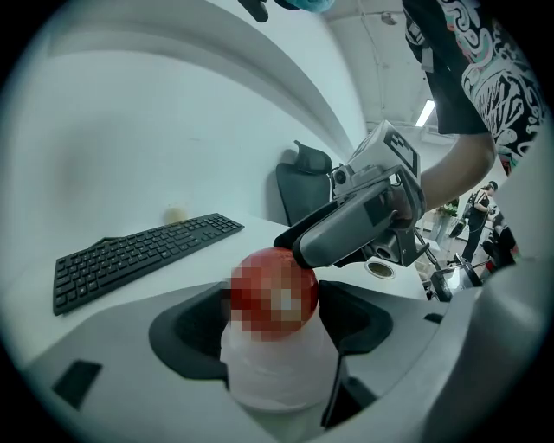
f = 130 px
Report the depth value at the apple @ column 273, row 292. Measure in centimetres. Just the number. 7.3
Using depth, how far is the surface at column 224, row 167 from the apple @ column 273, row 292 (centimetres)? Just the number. 49.7
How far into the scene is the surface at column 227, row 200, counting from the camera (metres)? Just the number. 0.496
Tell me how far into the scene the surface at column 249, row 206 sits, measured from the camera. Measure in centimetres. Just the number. 58.9
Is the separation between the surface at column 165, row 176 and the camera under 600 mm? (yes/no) yes
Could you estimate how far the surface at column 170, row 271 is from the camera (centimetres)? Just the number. 18.7
